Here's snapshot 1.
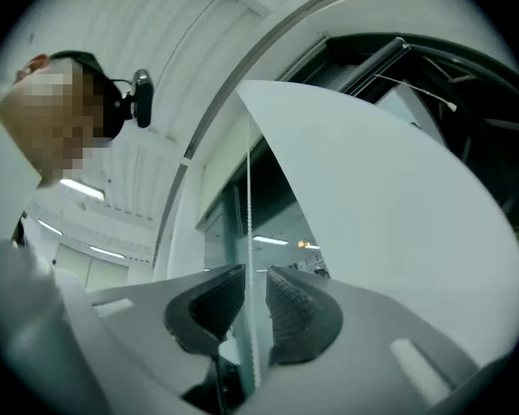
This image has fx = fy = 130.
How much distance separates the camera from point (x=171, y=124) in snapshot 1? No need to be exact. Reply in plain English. It's about 102 centimeters away.
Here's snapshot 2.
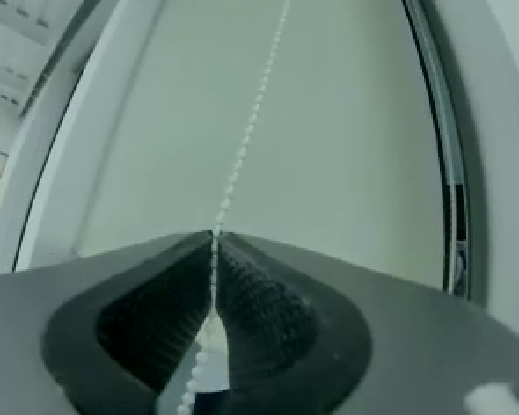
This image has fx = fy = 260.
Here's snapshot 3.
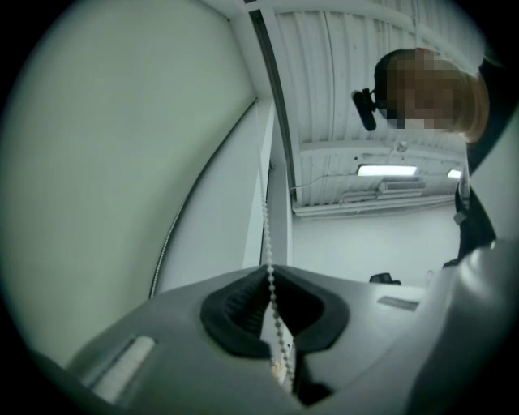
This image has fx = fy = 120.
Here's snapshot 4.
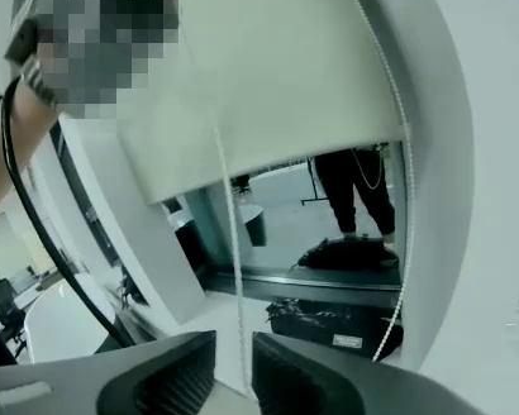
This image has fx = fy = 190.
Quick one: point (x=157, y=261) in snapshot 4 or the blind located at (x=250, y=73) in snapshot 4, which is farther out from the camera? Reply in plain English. Point (x=157, y=261) in snapshot 4 is further.
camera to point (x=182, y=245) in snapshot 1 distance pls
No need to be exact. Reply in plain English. Looks like 69 centimeters.
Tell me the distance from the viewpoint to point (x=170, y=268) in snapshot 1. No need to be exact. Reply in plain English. 60 centimeters or so.
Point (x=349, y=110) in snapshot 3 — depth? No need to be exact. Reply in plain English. That's 100 centimeters.
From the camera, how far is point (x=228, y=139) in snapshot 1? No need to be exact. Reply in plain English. About 89 centimeters from the camera.
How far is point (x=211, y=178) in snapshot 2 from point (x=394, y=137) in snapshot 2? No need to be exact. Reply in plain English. That's roughly 24 centimeters.
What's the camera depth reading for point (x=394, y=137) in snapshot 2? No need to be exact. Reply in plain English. The camera is 24 centimeters from point (x=394, y=137) in snapshot 2.
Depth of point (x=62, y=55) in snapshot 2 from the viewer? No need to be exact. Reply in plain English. Somewhere near 166 centimeters.
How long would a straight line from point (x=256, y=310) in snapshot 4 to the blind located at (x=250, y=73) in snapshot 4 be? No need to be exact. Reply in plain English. Just about 67 centimeters.
